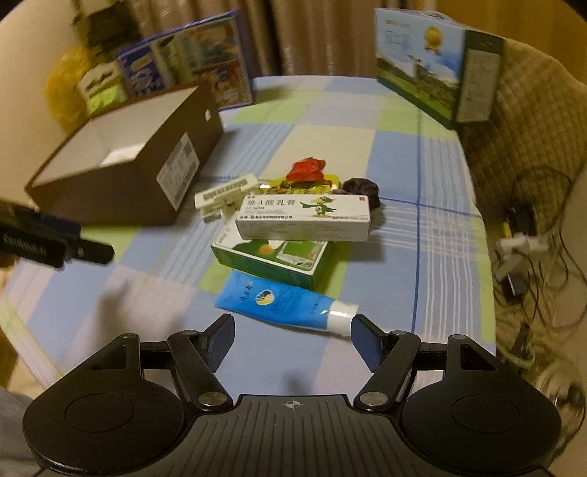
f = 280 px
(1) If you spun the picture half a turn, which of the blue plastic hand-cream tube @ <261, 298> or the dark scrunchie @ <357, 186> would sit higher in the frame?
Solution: the blue plastic hand-cream tube
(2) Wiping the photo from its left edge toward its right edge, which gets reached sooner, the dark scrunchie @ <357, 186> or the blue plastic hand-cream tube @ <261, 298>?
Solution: the blue plastic hand-cream tube
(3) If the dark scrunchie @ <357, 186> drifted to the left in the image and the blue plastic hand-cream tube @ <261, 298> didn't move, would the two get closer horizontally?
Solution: yes
